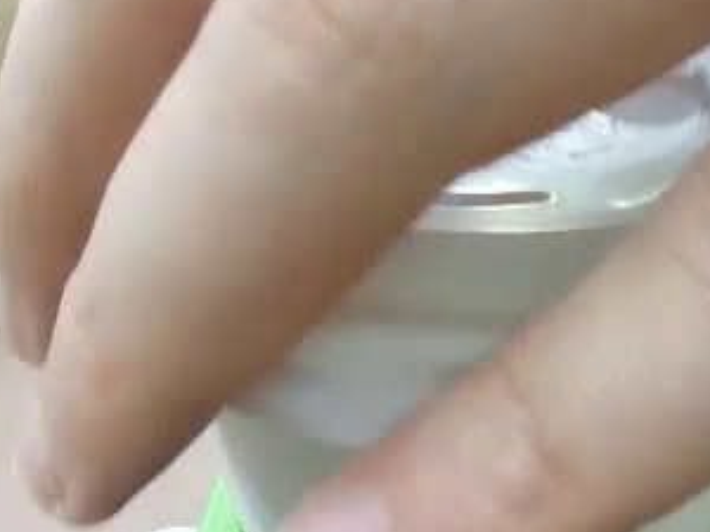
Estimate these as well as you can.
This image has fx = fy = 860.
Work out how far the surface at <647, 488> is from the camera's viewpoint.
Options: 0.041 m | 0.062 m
0.062 m
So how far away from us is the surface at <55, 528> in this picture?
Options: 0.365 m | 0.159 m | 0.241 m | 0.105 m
0.365 m
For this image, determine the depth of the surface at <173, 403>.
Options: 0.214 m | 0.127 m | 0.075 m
0.075 m
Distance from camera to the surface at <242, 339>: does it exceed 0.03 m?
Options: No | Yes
Yes
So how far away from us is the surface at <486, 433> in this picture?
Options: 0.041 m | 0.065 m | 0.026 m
0.065 m
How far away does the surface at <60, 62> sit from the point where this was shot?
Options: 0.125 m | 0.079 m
0.079 m
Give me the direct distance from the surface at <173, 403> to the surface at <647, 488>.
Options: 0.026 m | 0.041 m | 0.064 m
0.041 m
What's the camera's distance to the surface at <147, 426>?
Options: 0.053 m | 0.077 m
0.077 m
